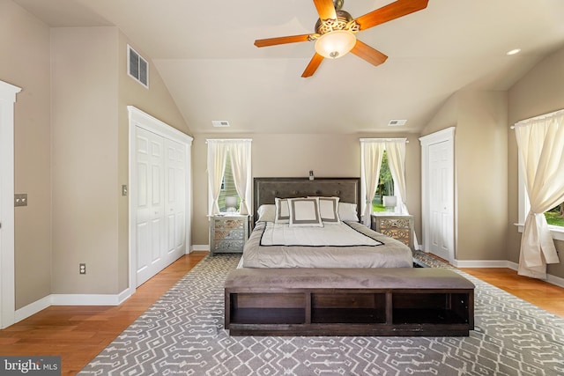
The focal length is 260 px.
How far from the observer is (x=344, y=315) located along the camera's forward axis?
91.7 inches

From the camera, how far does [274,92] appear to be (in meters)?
4.21

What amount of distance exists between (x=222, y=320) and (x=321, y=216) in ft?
7.69

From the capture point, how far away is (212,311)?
268cm

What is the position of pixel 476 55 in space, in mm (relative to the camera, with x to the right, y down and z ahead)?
(2615, -1779, 3455)

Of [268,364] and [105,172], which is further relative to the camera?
[105,172]

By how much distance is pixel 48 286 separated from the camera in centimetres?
282

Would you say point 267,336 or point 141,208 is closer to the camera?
point 267,336

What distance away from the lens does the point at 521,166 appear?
12.6 feet

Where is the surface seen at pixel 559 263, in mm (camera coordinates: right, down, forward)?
(3614, 988, 3348)

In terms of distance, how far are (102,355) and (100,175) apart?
1.79m

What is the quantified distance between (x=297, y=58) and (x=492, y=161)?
3.49 meters

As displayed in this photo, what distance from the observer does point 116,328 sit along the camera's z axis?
2359 millimetres

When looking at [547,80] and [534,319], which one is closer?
[534,319]

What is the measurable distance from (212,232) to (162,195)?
1.17 m

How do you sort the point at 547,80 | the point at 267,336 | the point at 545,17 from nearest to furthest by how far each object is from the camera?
the point at 267,336
the point at 545,17
the point at 547,80

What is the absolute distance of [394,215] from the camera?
4895mm

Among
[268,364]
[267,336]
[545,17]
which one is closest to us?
[268,364]

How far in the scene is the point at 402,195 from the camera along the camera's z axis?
5.12 meters

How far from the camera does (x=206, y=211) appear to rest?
17.1 ft

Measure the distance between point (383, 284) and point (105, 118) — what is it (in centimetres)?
333

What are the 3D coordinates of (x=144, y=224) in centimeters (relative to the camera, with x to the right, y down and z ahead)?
(-188, 49, 349)

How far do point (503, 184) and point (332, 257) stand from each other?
3532 millimetres
